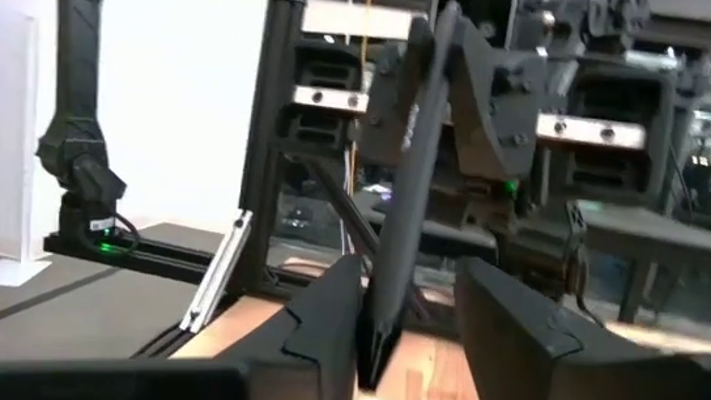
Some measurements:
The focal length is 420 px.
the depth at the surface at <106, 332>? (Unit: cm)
191.5
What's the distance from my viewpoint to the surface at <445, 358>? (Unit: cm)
45.9
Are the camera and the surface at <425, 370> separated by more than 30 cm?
yes
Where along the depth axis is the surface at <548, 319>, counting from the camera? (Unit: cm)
6.8
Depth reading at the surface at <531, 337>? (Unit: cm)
6.4
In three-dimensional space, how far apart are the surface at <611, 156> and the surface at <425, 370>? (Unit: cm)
32.0
